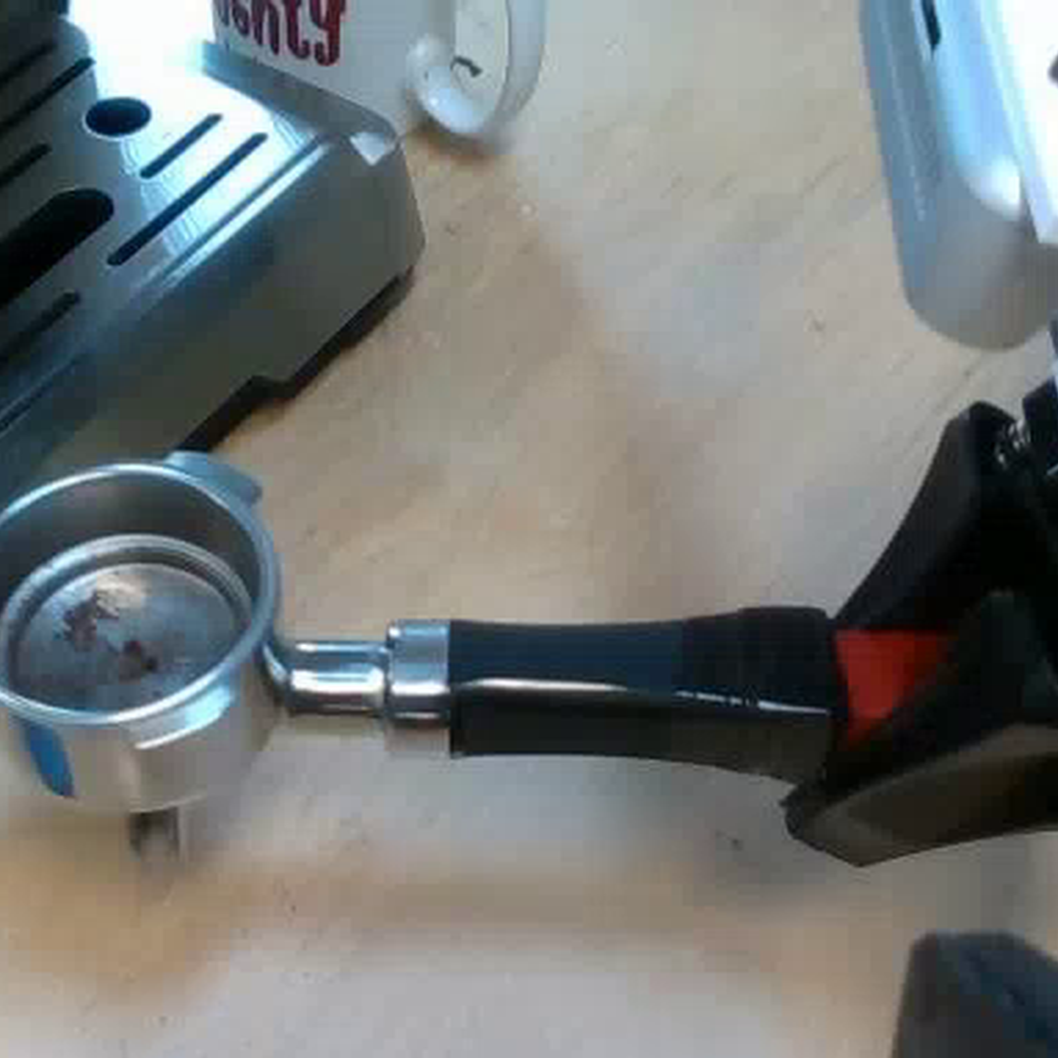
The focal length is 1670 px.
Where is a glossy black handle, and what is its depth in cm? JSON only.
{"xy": [738, 691], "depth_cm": 30.0}
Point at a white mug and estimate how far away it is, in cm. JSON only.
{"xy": [382, 53], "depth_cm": 52.9}
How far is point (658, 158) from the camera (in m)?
0.550
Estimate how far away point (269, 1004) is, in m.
0.375
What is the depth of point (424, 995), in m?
0.376
